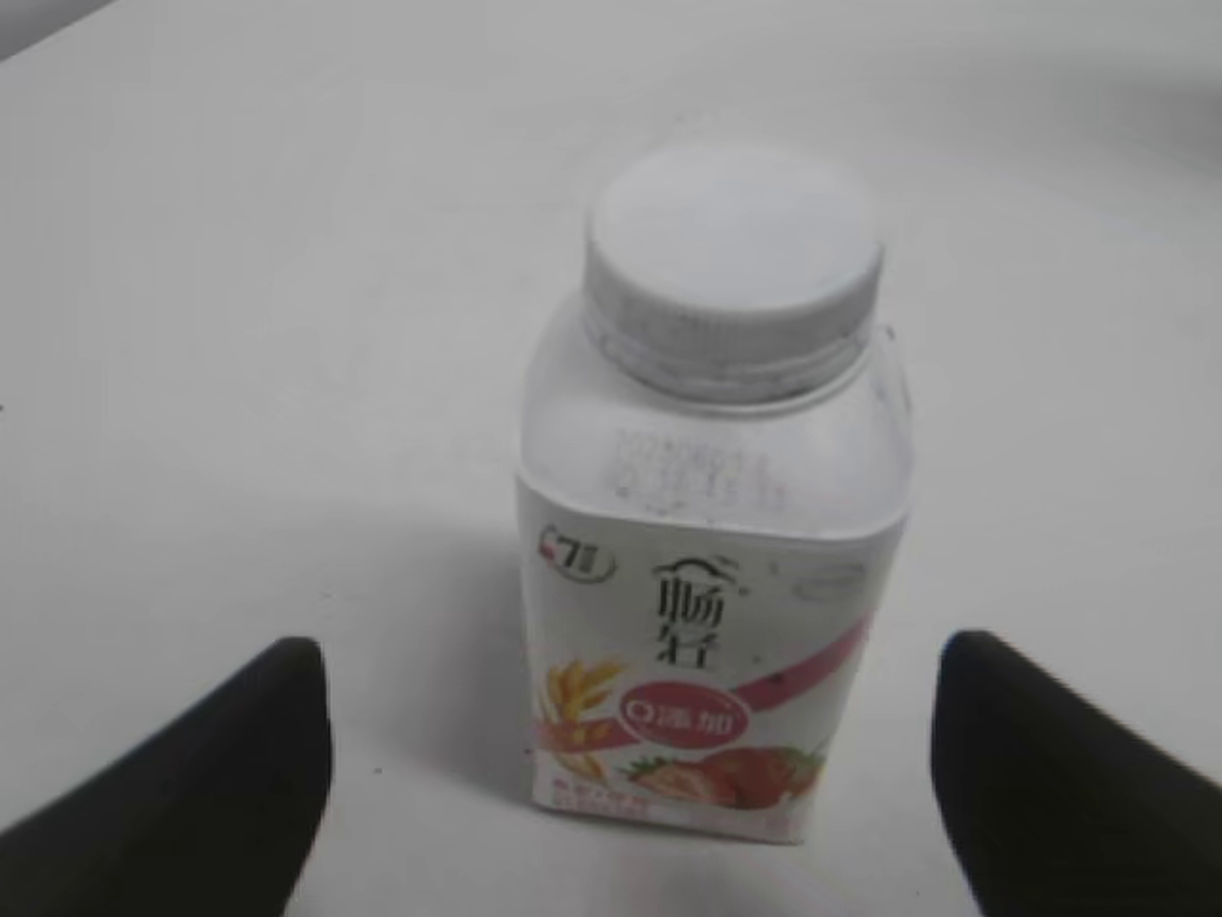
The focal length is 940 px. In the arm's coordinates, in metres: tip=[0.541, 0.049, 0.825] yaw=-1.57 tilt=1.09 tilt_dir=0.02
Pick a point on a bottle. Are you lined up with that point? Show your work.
Bottle: pixel (711, 612)
Going straight down, the gripper lands at: (639, 876)
Gap right in the image: about 0.010 m
Gap up in the image: about 0.012 m
Image right, in the arm's axes = (cos(yaw), sin(yaw)) = (cos(-1.57), sin(-1.57)) = (0.001, -1.000)
Image up, in the arm's axes = (-sin(yaw), cos(yaw)) = (1.000, 0.001)
Move = gap right * image right + gap up * image up = 0.010 * (0.001, -1.000) + 0.012 * (1.000, 0.001) = (0.012, -0.010) m
New position = tip + move = (0.541, 0.049) + (0.012, -0.010) = (0.553, 0.039) m
Distance to move = sqrt(0.012^2 + (-0.010)^2) = 0.016 m
Lined up (within 0.02 m)? 0.016 < 0.02, so yes
